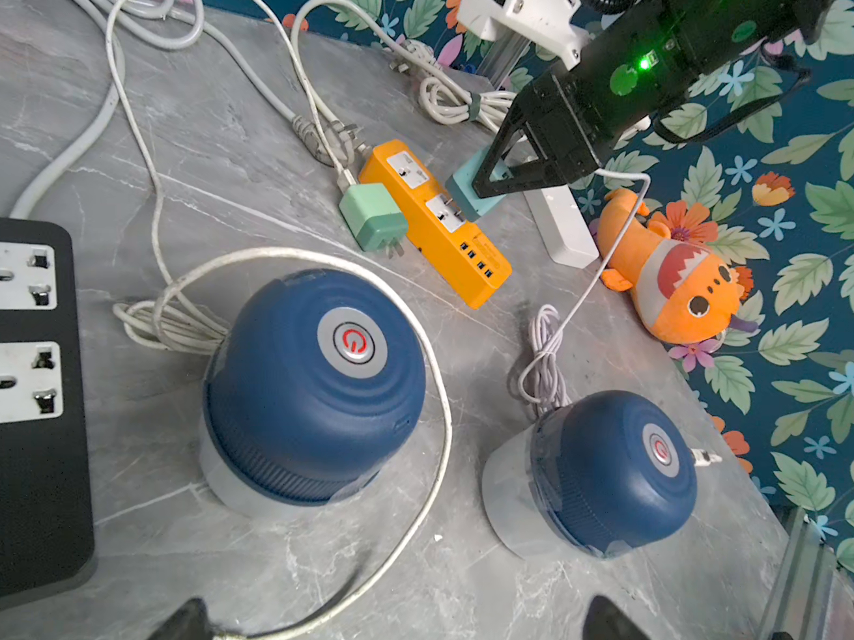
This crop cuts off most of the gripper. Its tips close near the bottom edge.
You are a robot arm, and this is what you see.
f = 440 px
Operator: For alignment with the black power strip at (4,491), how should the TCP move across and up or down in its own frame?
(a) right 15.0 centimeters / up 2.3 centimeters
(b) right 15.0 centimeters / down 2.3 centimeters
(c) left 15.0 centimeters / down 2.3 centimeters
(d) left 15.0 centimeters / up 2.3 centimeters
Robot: c
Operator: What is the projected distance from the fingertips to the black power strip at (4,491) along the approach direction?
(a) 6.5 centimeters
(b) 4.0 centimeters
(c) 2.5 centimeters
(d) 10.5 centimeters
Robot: a
